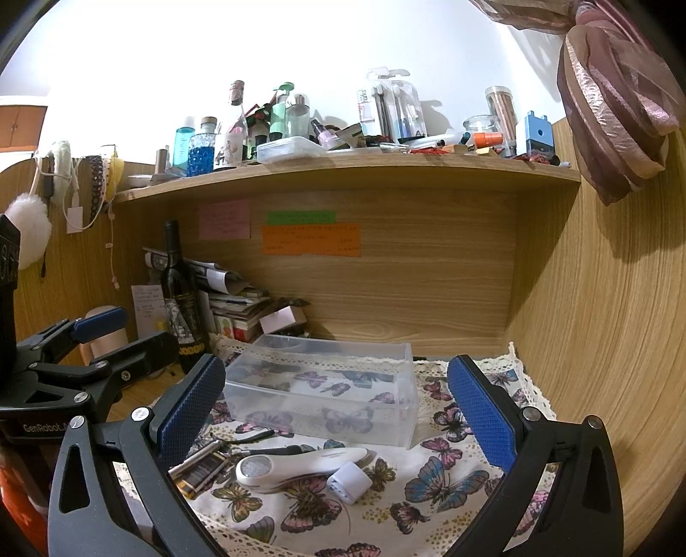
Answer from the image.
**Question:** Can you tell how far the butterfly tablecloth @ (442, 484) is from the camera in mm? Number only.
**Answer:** 213

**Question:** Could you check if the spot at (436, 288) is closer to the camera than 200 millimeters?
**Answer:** no

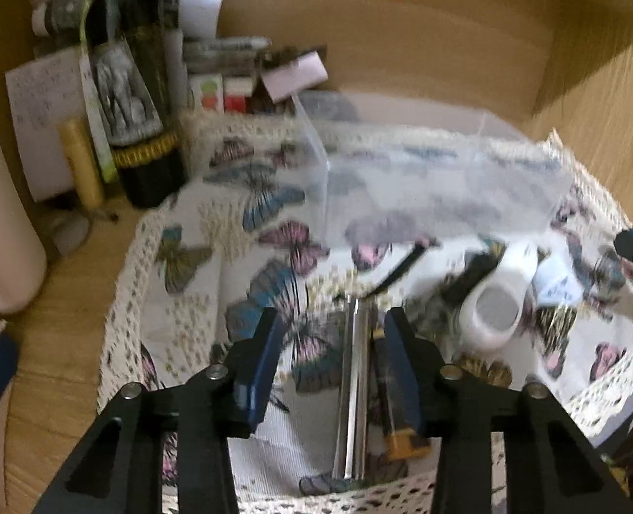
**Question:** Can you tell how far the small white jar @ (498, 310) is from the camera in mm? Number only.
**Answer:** 150

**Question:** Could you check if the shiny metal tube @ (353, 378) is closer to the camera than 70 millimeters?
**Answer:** no

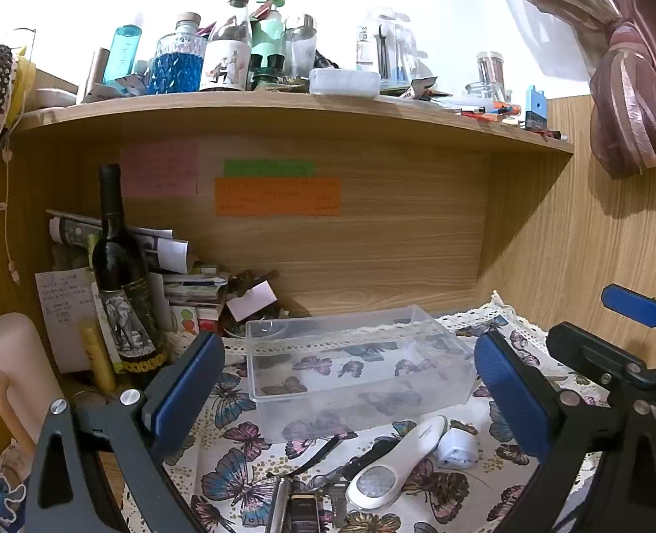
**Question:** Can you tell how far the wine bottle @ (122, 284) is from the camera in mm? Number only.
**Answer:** 273

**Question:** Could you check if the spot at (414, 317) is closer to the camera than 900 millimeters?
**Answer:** yes

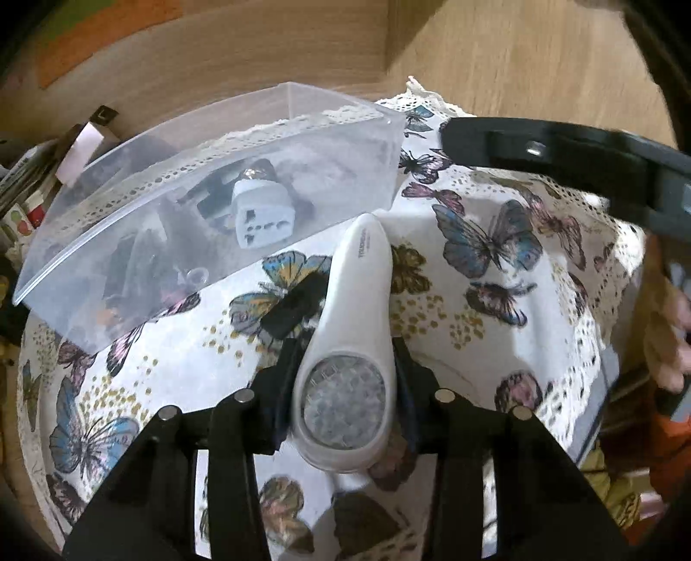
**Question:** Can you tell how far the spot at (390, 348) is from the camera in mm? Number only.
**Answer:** 104

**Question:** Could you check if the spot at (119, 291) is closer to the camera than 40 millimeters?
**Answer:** no

